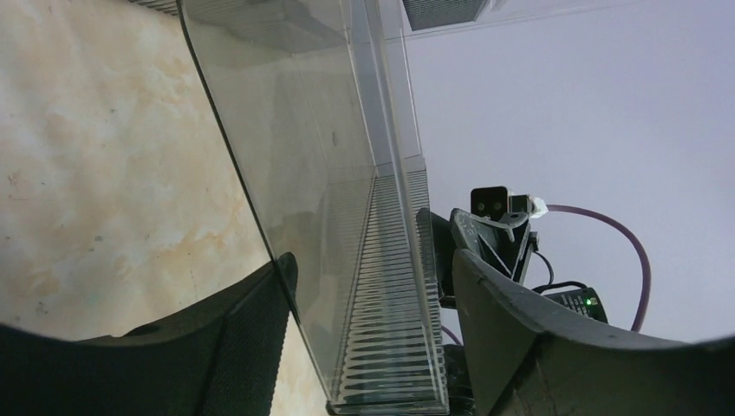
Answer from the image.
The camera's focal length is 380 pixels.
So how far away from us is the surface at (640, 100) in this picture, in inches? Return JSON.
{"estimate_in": 24.9}

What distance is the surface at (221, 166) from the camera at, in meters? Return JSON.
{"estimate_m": 0.212}

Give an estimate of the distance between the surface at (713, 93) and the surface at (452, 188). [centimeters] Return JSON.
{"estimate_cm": 45.0}

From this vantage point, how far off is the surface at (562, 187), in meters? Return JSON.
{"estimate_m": 0.693}

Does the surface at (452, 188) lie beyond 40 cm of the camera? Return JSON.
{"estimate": true}

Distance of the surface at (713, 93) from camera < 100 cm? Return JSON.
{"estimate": true}

